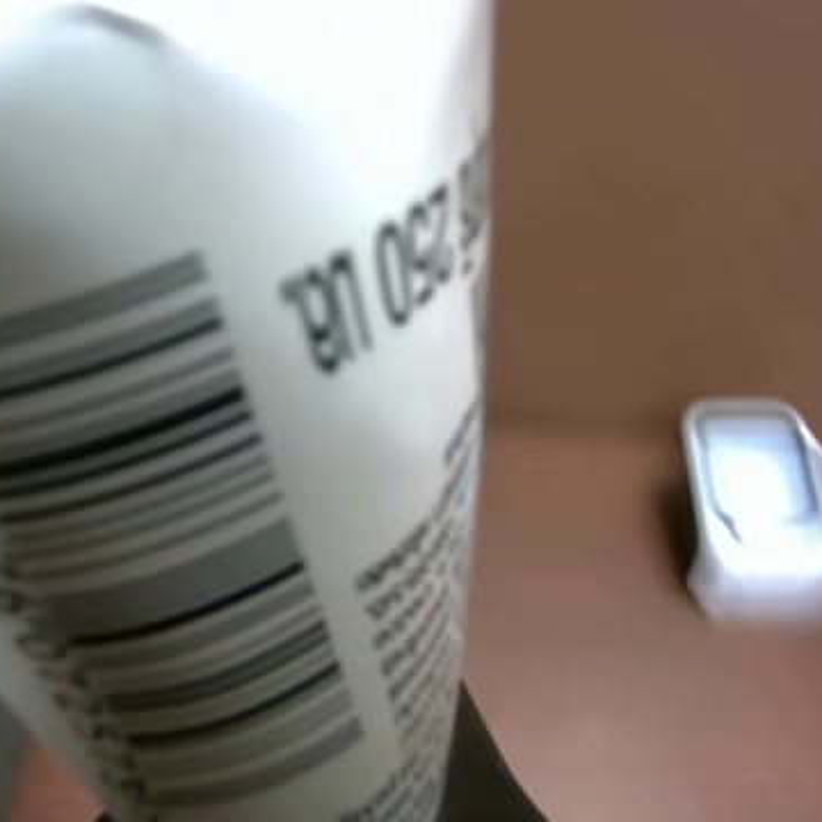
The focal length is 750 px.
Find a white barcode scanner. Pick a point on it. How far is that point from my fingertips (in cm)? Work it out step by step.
Where the fingertips would meet: at (299, 675), depth ≈ 9.5 cm
White barcode scanner: at (772, 574), depth ≈ 51.7 cm
Ahead = object depth - fingertip depth = 51.7 - 9.5 = 42.2 cm
Right of the fingertips ≈ 32.8 cm
Down from the fingertips ≈ 8.0 cm
Straight-line distance = √(ahead² + right² + down²) = √(42.2² + 32.8² + 8.0²) = 54.0 cm
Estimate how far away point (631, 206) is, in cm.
50.3
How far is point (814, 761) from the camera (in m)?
0.466
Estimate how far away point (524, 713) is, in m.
0.495
